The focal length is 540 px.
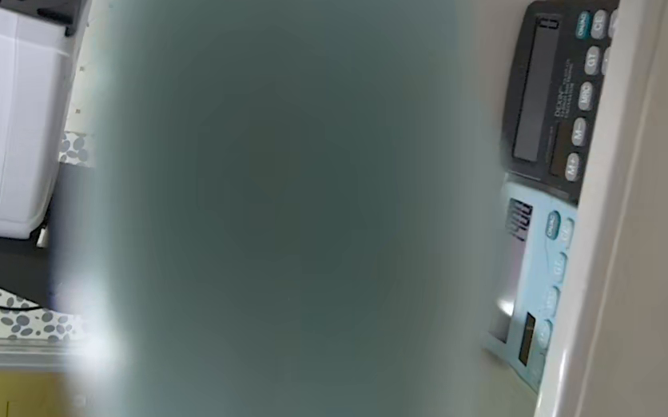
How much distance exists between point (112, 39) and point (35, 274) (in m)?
0.389

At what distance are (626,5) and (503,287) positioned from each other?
0.845 ft

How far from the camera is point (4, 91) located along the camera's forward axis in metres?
0.311

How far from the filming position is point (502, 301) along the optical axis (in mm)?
418

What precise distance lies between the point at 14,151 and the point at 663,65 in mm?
360

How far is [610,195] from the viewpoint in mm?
198

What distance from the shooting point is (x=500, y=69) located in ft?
1.286

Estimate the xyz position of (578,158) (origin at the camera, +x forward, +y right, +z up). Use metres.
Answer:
(0.346, 0.155, 0.032)

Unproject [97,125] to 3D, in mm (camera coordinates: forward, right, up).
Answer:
(66, -30, 10)

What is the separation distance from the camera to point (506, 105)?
1.315 ft

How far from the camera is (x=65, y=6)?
0.273m

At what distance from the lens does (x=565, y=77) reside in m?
0.358

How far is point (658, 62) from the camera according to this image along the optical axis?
188 mm

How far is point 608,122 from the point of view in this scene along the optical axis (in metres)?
0.196

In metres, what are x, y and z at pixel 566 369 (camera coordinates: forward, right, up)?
(0.217, 0.087, -0.053)
